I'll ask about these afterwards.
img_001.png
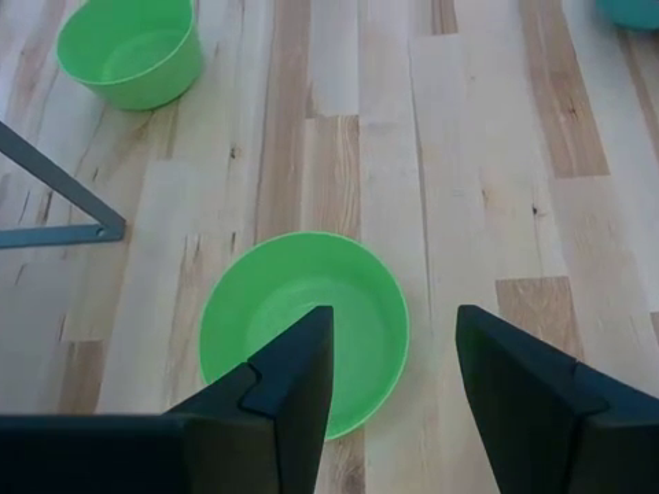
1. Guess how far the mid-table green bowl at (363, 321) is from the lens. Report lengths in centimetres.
Maybe 28.6 centimeters.
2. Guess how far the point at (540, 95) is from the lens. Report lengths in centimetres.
33.8 centimeters, roughly.
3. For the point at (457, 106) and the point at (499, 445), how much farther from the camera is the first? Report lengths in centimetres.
Depth difference is 26.5 centimeters.
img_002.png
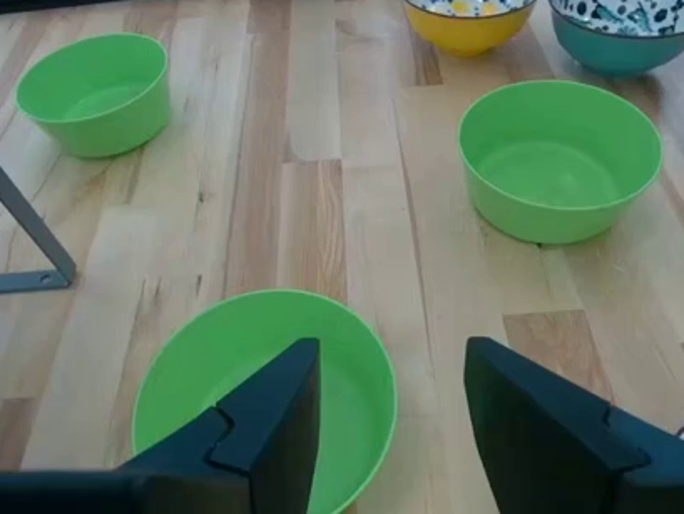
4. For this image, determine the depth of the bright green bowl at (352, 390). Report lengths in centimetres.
Depth: 28.5 centimeters.
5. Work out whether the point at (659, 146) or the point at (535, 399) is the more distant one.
The point at (659, 146), I'd say.
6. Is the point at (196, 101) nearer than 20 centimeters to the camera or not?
no
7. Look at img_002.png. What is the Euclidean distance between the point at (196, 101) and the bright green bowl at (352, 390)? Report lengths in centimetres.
They're about 30.4 centimeters apart.
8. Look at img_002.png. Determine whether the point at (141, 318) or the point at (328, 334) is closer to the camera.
The point at (328, 334) is closest.
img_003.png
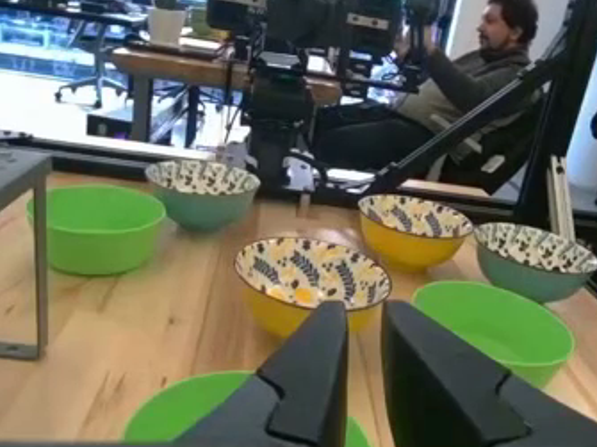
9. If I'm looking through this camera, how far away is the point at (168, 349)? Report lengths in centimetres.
41.2 centimeters, roughly.
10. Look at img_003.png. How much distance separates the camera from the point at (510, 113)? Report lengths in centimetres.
73.6 centimeters or so.
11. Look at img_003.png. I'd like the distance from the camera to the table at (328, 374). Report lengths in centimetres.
Approximately 7.5 centimeters.
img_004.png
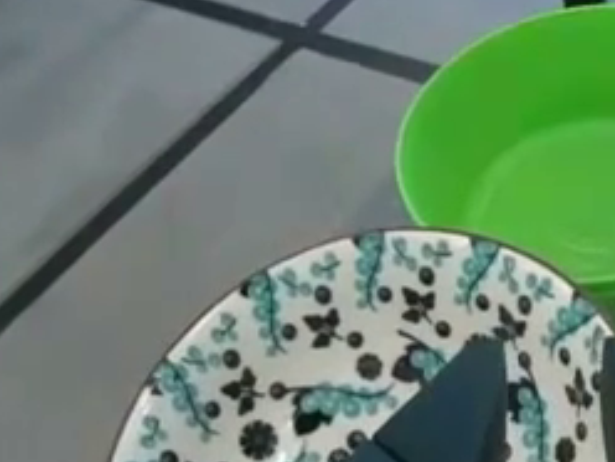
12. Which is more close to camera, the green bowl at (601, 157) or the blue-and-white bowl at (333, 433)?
The blue-and-white bowl is in front.
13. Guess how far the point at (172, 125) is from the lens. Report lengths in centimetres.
Looks like 222.5 centimeters.
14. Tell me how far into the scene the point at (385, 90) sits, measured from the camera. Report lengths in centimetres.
Somewhere near 203.1 centimeters.
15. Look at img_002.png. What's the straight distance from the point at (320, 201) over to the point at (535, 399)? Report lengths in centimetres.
My estimate is 31.1 centimeters.
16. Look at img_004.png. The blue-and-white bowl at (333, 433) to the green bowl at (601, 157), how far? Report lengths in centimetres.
Around 14.3 centimeters, point to point.
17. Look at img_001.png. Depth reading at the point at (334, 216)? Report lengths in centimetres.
The camera is 32.5 centimeters from the point at (334, 216).
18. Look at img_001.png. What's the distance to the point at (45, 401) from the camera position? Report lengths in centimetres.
It's roughly 30.4 centimeters from the lens.
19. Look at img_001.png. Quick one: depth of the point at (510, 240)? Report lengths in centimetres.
Close to 29.4 centimeters.
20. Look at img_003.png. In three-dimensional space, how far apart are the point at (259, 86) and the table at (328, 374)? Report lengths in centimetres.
Roughly 64.9 centimeters.
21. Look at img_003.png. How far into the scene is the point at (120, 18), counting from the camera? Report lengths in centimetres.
Roughly 332.7 centimeters from the viewpoint.
